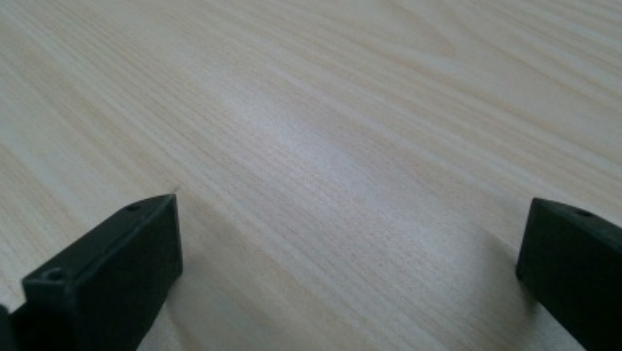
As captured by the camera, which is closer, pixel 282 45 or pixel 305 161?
pixel 305 161

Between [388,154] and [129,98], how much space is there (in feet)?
0.308

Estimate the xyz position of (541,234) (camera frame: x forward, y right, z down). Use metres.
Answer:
(0.076, 0.051, 0.013)

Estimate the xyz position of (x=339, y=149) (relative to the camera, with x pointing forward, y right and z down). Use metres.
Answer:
(0.115, 0.009, -0.008)

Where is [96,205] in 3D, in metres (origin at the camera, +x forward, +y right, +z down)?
(0.106, -0.065, 0.009)

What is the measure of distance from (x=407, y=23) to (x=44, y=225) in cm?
14.8

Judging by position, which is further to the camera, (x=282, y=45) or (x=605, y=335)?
(x=282, y=45)

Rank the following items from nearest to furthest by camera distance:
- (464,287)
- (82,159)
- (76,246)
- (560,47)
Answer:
1. (76,246)
2. (464,287)
3. (82,159)
4. (560,47)

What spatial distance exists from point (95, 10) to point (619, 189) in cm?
20.7

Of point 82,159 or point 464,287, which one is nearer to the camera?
point 464,287

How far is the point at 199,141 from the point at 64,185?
4.4cm

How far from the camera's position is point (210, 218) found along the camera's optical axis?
0.341 ft

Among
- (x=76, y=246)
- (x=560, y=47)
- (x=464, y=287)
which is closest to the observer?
(x=76, y=246)

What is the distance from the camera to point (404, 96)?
125mm

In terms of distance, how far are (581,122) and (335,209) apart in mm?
92

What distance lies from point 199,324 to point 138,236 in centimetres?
3.9

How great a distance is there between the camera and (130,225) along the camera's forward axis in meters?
0.064

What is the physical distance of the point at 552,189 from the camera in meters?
0.108

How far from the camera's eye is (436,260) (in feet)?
0.320

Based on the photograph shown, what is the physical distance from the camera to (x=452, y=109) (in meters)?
0.123

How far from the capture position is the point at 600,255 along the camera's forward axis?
0.061 meters

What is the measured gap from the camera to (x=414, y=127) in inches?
4.69

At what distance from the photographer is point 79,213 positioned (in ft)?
0.345
